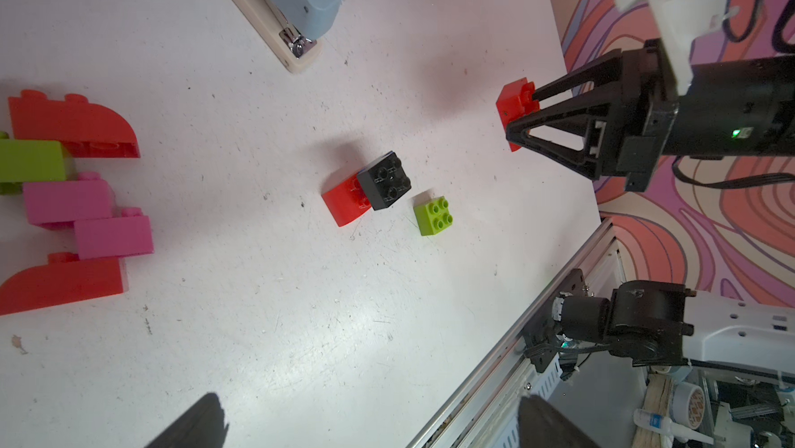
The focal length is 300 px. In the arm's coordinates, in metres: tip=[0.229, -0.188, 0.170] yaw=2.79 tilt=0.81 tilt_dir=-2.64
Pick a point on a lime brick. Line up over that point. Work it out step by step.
Lime brick: pixel (32, 162)
Where the gripper would land: (247, 335)
Error right in the image ≈ -0.110 m
Error up in the image ≈ 0.092 m
Image right, in the arm's axes = (cos(yaw), sin(yaw)) = (cos(2.79), sin(2.79)) = (-0.939, 0.344)
Image up, in the arm's axes = (-sin(yaw), cos(yaw)) = (-0.344, -0.939)
Move = error right * image right + error up * image up = -0.110 * (-0.939, 0.344) + 0.092 * (-0.344, -0.939) = (0.072, -0.124) m
Goal = tip + move = (0.229, -0.188) + (0.072, -0.124) = (0.301, -0.312) m
Length of the move = sqrt(0.072^2 + (-0.124)^2) = 0.143 m
Lined up before the move (within 0.02 m)? 0.143 >= 0.02, so no
